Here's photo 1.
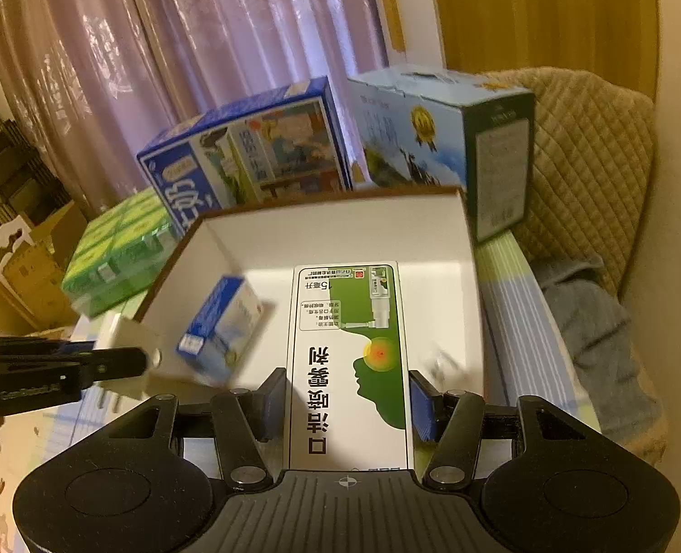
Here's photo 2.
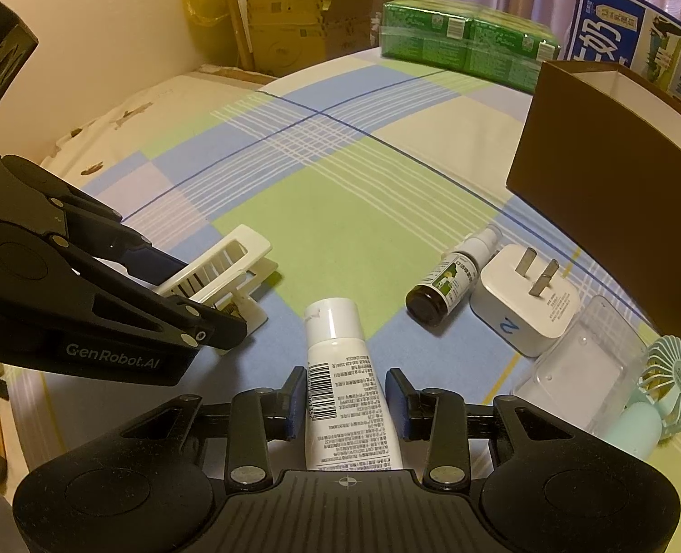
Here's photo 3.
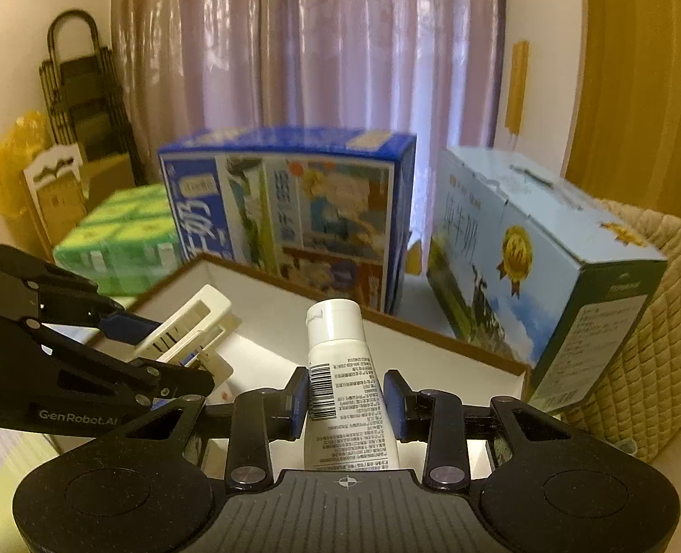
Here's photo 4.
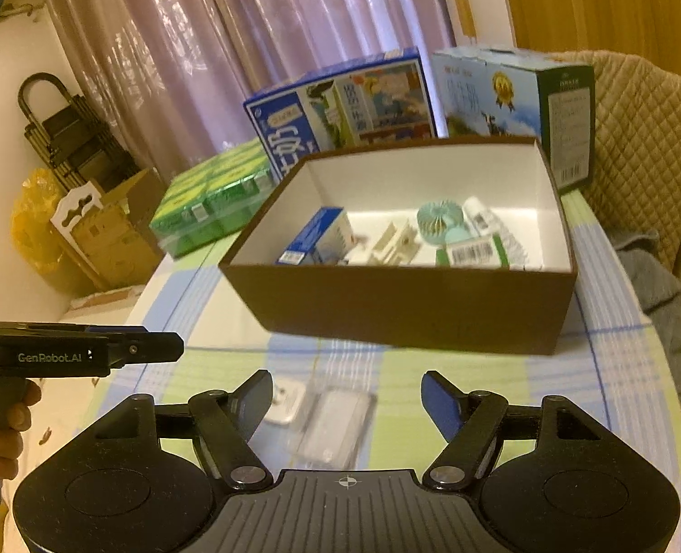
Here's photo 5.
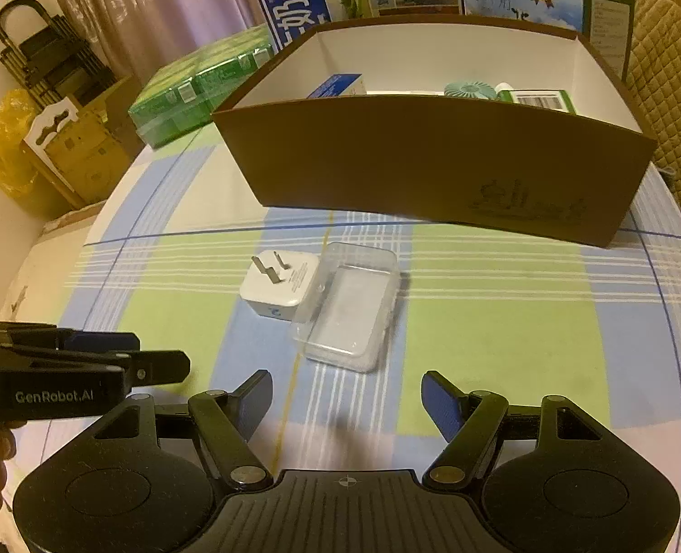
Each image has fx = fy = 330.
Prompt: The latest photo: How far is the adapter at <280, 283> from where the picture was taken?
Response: Approximately 25.0 centimeters.

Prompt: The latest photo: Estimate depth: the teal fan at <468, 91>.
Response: About 33.0 centimeters.

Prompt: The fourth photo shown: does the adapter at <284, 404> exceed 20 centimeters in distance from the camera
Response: yes

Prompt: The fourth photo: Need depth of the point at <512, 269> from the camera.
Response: Somewhere near 22.3 centimeters.

